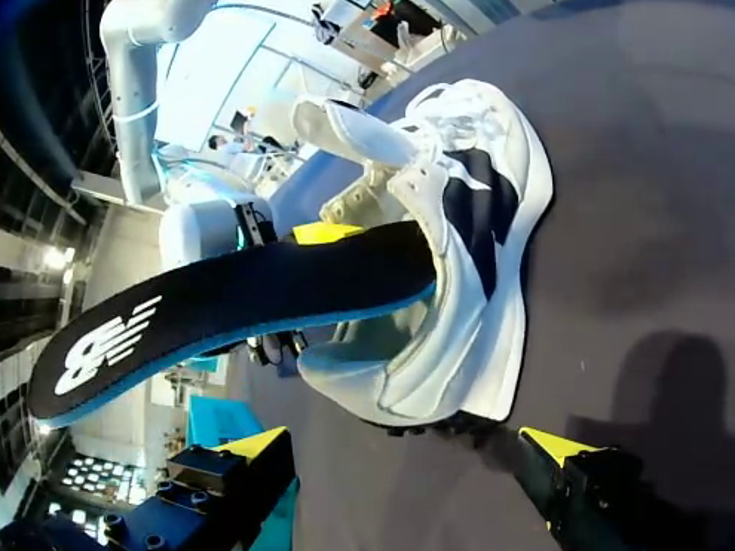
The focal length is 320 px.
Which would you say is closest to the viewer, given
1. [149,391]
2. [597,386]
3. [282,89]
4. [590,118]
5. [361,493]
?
[597,386]

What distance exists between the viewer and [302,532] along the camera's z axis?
1.061 ft

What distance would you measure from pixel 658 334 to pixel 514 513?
13.8 centimetres

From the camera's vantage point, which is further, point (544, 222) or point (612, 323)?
point (544, 222)

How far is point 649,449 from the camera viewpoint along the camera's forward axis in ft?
0.296

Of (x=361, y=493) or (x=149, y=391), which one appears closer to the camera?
(x=361, y=493)

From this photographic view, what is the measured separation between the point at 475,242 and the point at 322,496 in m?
0.336

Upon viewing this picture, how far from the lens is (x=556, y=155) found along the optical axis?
7.72 inches

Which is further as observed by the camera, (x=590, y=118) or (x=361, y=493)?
(x=361, y=493)

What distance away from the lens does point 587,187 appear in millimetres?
169

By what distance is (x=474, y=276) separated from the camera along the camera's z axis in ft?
0.501

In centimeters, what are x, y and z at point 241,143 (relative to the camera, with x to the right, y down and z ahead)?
(-159.1, -166.6, 345.5)

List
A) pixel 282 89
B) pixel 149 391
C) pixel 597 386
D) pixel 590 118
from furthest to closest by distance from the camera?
pixel 149 391 → pixel 282 89 → pixel 590 118 → pixel 597 386

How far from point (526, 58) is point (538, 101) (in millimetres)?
83

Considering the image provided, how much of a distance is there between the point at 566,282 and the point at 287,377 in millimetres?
429

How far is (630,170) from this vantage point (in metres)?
0.143

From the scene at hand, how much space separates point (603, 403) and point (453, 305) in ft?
0.335

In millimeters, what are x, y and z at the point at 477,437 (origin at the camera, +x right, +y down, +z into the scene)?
(73, 109, 182)

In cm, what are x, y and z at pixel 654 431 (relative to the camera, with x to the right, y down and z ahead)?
(14.2, 7.4, 9.2)

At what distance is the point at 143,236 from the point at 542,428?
6.996 meters

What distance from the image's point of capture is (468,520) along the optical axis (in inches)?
6.28

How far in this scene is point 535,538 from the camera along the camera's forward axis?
11.8 centimetres

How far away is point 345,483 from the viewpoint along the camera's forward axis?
0.919 feet
